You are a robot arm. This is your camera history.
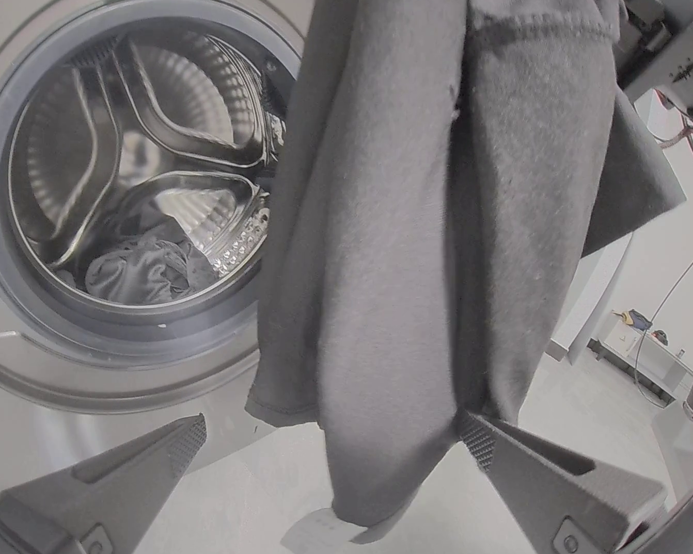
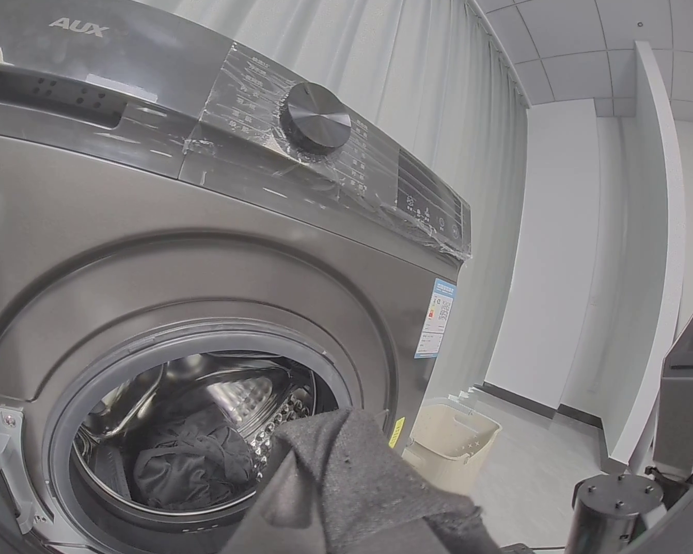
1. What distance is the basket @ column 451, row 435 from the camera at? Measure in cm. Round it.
The depth is 86 centimeters.
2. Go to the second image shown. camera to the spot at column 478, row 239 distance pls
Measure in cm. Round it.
164 centimeters or so.
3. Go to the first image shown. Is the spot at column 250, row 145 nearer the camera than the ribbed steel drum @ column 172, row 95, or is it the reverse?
The ribbed steel drum @ column 172, row 95 sits closer.
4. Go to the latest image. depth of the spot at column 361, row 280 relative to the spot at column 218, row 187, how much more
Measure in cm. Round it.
Estimated 10 centimeters.
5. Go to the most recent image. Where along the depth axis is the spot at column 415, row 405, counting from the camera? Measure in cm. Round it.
Looks like 38 centimeters.
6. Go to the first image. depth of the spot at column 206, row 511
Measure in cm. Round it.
It's roughly 32 centimeters from the lens.
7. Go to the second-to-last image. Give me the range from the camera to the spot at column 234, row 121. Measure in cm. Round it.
It's about 47 centimeters away.
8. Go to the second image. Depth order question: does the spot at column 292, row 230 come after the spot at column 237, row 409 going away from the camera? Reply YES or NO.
NO
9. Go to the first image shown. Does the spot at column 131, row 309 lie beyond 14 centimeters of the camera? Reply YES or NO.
YES
